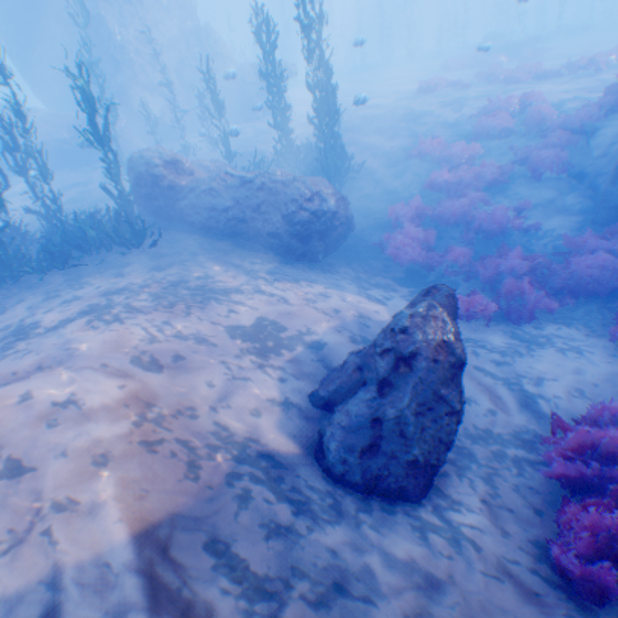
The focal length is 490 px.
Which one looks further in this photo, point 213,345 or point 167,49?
point 167,49

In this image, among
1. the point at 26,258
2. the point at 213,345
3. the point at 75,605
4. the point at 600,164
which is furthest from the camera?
the point at 600,164

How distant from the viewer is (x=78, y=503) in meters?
3.78

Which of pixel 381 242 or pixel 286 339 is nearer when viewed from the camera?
pixel 286 339

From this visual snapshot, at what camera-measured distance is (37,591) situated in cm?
312

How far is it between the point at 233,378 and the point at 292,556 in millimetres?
2838

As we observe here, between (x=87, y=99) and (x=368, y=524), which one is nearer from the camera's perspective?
(x=368, y=524)

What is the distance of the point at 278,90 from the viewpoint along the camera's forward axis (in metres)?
17.1

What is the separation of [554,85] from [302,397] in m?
20.3

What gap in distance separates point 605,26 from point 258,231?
44.7 metres

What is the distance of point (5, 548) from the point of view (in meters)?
3.34

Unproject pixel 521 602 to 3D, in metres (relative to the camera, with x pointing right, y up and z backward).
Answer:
(1.69, -2.35, -4.17)

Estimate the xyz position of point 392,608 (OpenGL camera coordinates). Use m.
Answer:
(0.60, -2.19, -3.73)

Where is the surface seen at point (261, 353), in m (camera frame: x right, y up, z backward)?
(-0.74, -0.65, -7.35)

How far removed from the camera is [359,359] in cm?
678

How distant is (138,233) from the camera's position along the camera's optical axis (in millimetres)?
11445

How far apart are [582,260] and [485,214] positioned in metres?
3.15

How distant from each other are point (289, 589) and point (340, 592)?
401mm

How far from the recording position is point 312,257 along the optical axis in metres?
12.0

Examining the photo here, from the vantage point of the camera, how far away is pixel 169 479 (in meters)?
4.29

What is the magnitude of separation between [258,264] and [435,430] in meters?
6.43

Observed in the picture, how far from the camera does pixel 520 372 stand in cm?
816

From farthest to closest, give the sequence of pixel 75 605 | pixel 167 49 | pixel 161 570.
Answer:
pixel 167 49
pixel 161 570
pixel 75 605
